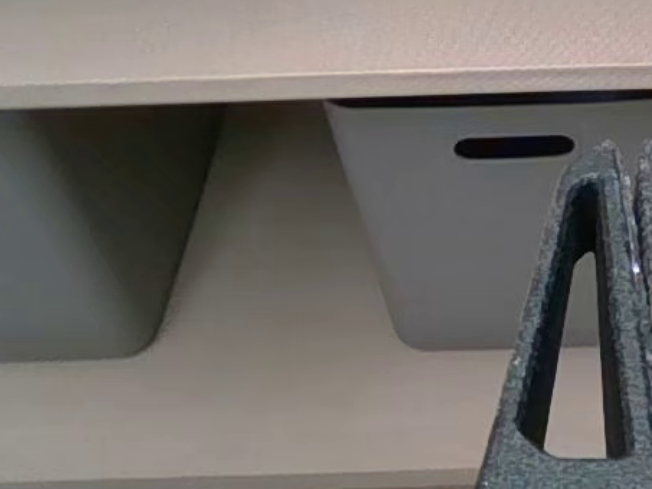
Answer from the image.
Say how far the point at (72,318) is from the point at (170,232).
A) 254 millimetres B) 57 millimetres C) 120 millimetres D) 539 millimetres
C)

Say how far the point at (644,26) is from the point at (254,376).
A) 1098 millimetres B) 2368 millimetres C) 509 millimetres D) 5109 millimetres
C)

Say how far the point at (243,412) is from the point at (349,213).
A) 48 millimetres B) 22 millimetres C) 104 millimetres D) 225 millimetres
D)

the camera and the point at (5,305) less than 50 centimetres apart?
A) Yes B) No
B)

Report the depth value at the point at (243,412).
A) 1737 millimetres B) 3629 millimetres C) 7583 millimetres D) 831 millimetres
D)

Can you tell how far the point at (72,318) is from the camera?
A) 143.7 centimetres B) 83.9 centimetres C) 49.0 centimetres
B)

